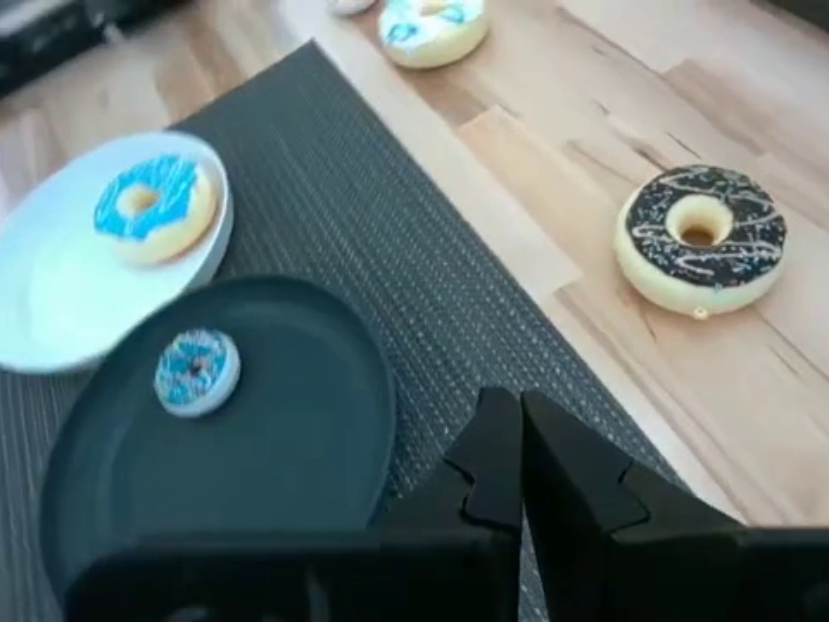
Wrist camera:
The real-world width of the small teal sprinkled donut at pixel [199, 360] is close to 0.049 metres.
Comparing how far the black plate at pixel [273, 465] and the white plate at pixel [57, 299] are from the camera, the nearer is the black plate.
The scene depth at the small teal sprinkled donut at pixel [199, 360] is 0.315 metres.
